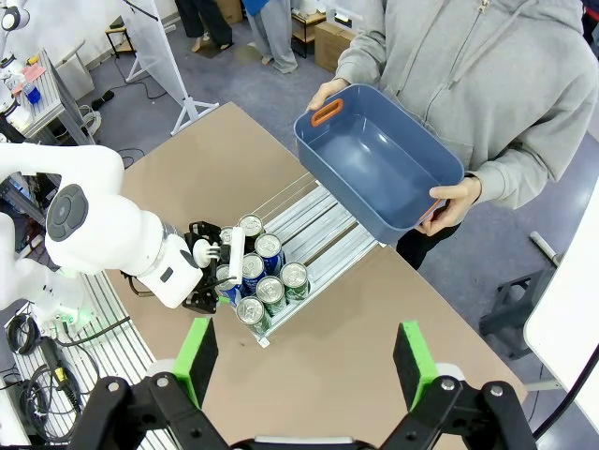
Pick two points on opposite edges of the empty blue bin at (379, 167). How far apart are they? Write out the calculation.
True size ≈ 27.7 cm
Edges: (324, 104), (428, 210)
Size in the image = √((428 − 324)² + (210 − 104)²) = 148 px
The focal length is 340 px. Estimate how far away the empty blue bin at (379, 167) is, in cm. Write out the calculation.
Distance from the camera = focal length × true size / size in the image = 340 × 27.7 / 148 = 63.6 cm
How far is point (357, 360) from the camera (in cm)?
68.0
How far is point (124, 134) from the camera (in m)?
2.145
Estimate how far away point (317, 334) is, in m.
0.709
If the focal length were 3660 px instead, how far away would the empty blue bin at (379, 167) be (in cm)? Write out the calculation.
Distance from the camera = focal length × true size / size in the image = 3660 × 27.7 / 148 = 685.0 cm
